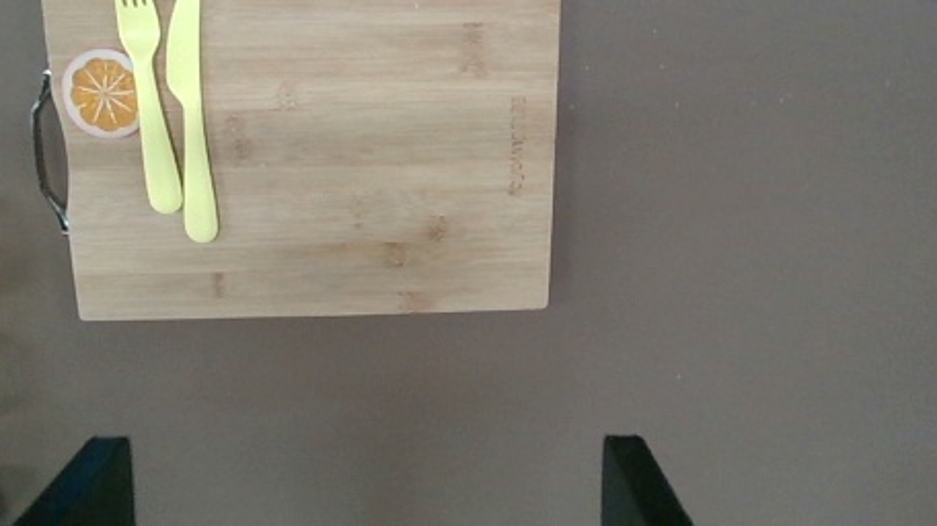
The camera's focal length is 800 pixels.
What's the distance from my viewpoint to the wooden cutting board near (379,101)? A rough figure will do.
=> About 52 centimeters.
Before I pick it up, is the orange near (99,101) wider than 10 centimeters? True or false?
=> False.
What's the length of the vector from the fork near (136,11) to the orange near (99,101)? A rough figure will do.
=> About 6 centimeters.
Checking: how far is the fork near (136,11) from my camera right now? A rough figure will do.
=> About 49 centimeters.
